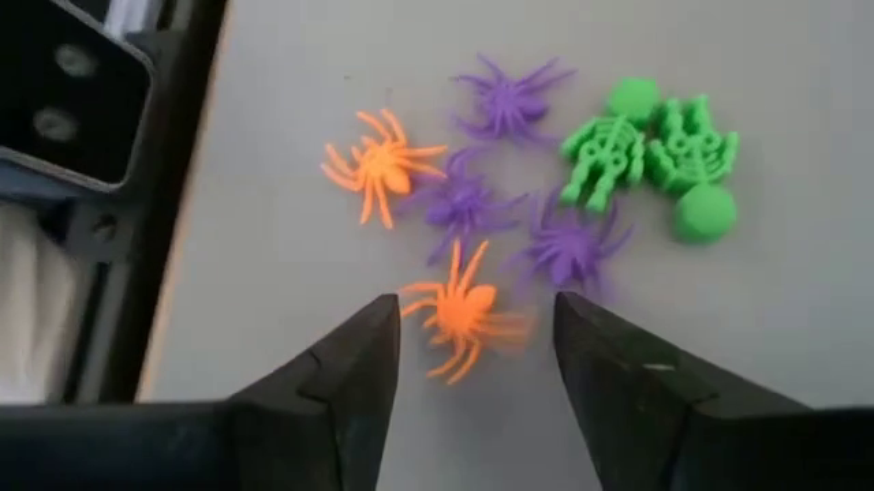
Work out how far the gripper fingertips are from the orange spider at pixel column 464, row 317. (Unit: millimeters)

Approximately 8 millimeters

